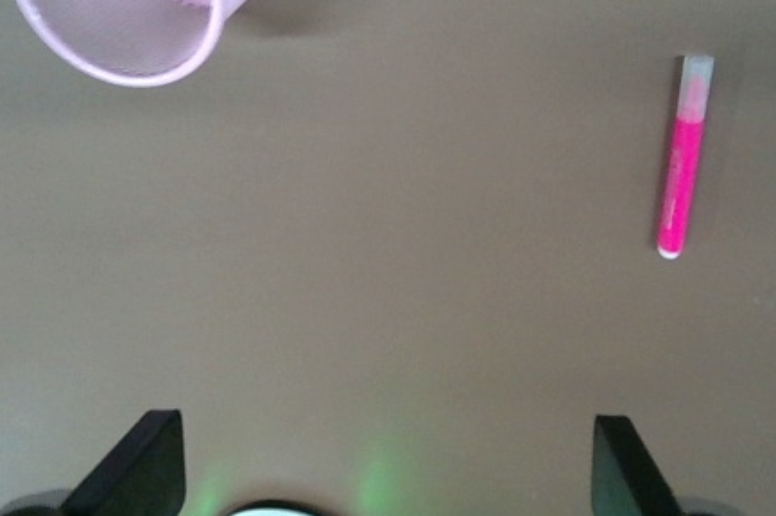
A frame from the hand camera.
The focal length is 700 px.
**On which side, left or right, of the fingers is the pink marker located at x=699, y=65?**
My answer: right.

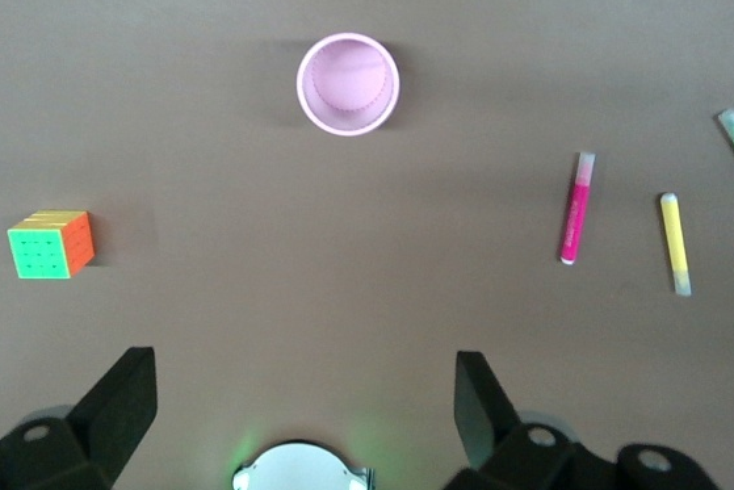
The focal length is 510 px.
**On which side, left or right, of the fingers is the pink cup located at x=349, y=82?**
My answer: right.

